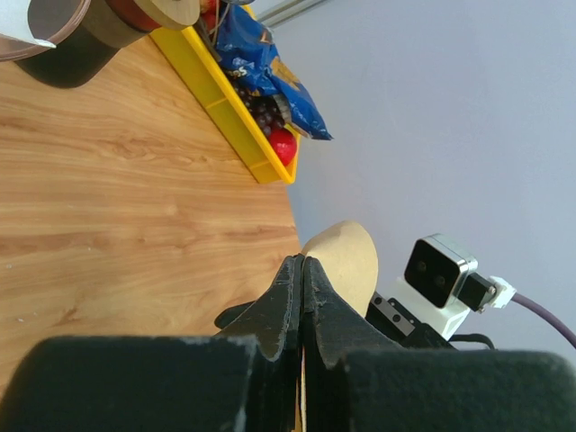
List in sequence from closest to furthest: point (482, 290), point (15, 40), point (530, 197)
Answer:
point (15, 40) → point (482, 290) → point (530, 197)

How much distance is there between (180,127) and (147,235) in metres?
0.173

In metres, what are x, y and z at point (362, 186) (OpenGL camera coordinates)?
(0.153, 0.060, -0.795)

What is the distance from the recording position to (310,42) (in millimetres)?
840

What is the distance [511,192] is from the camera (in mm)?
683

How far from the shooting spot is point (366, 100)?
0.790 meters

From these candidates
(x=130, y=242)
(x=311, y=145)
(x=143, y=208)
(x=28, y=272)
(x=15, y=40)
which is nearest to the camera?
(x=15, y=40)

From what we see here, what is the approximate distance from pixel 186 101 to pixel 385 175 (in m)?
0.411

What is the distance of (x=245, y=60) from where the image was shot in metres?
0.547

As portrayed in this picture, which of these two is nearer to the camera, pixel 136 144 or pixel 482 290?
pixel 482 290

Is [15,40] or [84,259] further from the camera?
[84,259]

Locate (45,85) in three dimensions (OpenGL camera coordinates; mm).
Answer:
(-219, 117, -359)

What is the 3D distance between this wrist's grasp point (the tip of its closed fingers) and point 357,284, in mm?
51

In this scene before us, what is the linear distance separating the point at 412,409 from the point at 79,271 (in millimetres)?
366

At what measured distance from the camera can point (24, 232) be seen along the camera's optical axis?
12.11 inches

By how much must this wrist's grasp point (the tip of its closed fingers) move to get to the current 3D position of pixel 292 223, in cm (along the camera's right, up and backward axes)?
(0.4, 0.4, -62.7)

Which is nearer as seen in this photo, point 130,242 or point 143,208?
point 130,242

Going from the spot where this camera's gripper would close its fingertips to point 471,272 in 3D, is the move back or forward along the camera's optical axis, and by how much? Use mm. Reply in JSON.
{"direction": "forward", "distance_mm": 117}

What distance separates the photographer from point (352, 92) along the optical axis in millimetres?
803

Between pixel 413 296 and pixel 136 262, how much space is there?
272 millimetres

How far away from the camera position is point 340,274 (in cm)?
18.0

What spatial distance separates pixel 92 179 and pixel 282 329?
1.167ft

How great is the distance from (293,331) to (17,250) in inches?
11.80

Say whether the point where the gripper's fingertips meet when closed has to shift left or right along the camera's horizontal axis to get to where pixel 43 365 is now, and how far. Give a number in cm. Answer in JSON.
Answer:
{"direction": "left", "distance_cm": 2.5}

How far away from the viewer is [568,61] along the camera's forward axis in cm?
64.5

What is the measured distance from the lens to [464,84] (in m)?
0.714

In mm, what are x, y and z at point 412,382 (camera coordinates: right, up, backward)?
(10, -13, -31)
